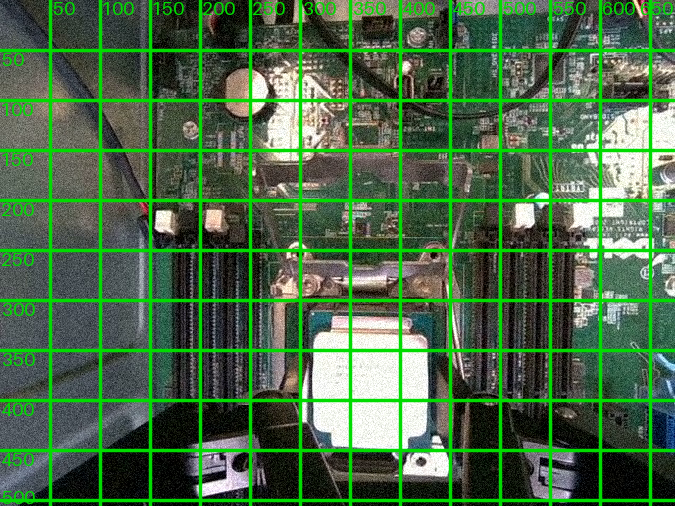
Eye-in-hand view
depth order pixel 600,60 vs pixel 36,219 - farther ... pixel 600,60
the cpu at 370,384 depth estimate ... 145mm
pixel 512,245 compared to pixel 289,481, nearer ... pixel 289,481
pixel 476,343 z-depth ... 165mm
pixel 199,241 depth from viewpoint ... 165mm
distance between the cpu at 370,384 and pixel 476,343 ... 49mm
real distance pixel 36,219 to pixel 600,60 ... 207mm
